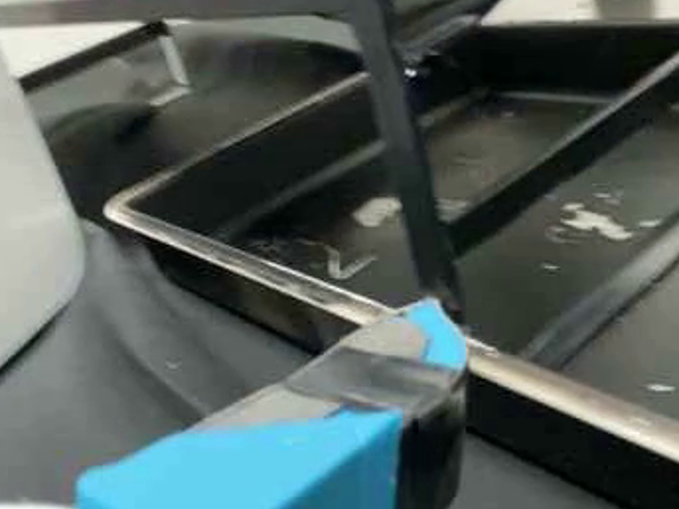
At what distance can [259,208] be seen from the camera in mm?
456

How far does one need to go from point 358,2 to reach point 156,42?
1.954ft

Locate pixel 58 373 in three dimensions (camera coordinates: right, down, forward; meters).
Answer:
(-0.115, 0.049, 0.358)

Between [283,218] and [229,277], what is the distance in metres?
0.106

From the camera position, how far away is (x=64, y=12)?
344 mm

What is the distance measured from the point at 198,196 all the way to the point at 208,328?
0.280ft

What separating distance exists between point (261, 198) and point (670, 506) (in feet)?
0.936

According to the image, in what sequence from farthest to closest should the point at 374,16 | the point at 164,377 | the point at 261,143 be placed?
the point at 261,143 → the point at 164,377 → the point at 374,16

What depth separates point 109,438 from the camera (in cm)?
31.3

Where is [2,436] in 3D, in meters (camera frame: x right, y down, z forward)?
(-0.128, 0.069, 0.334)

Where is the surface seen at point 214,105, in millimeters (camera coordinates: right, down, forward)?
(-96, -114, 668)

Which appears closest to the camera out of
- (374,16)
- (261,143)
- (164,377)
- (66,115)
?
(374,16)

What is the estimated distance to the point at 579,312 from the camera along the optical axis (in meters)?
0.315

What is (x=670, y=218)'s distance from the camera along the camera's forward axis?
0.355 meters

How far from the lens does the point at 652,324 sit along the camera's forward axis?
0.300m

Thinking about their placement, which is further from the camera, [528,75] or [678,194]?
[528,75]

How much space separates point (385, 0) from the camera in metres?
0.218

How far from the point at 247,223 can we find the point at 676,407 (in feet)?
0.795

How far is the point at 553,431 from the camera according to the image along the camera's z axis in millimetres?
230

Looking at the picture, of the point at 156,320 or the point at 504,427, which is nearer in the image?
the point at 504,427

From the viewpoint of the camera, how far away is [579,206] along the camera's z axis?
0.383 metres

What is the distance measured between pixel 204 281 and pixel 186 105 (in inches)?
13.46

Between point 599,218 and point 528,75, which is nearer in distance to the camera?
point 599,218
